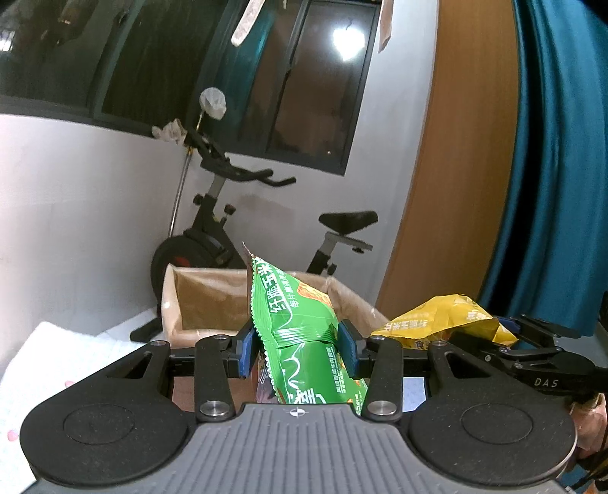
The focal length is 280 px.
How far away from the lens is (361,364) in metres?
0.098

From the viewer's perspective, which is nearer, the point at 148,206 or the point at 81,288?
the point at 81,288

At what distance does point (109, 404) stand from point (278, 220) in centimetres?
138.0

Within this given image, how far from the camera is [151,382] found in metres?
0.065

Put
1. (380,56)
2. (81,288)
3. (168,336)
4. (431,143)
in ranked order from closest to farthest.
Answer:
1. (168,336)
2. (431,143)
3. (81,288)
4. (380,56)

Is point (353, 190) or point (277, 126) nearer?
point (353, 190)

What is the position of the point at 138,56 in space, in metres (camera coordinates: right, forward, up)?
(-0.778, 0.969, 0.948)

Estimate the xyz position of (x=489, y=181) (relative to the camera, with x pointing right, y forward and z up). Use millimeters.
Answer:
(548, 666, 203)

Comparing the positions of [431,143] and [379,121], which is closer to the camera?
[431,143]

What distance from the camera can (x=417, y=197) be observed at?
2.399 ft

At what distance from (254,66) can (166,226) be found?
44.39 inches

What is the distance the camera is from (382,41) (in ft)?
1.999

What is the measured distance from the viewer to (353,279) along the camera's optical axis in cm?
133.2

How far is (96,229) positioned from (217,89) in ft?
3.417

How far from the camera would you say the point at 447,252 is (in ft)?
2.393

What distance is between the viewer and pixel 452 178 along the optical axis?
0.694 metres

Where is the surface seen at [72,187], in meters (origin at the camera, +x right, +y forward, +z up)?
(-0.852, 0.800, 0.244)

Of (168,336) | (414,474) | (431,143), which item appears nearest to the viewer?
(414,474)

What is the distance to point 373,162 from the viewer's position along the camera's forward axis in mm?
1261

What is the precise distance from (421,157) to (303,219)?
2.459ft

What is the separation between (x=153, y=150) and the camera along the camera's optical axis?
1.204m

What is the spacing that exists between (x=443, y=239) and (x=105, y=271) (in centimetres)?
131.7

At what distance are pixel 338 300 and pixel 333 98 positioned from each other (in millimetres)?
1257
